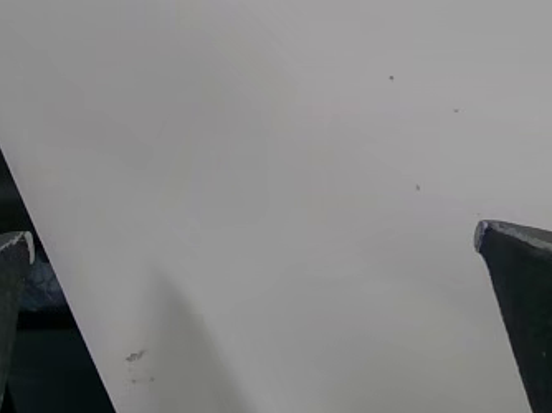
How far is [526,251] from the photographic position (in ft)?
0.308

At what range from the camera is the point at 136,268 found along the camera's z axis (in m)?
0.155

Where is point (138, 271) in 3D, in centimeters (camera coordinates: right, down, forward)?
(-3.3, 1.6, 15.4)

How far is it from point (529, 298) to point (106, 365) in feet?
0.317

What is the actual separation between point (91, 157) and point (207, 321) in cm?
5.7

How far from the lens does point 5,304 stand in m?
0.087

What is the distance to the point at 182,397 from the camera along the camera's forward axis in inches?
5.57

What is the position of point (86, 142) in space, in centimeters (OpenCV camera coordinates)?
(-5.2, -1.7, 17.1)

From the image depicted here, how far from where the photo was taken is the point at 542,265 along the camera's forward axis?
89 mm

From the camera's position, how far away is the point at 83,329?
0.505 ft

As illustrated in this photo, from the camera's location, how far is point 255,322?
144 millimetres

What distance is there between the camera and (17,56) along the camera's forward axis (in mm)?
190

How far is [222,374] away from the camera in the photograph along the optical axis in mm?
141

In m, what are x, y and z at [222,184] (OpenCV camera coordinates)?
(-0.013, -0.006, 0.157)
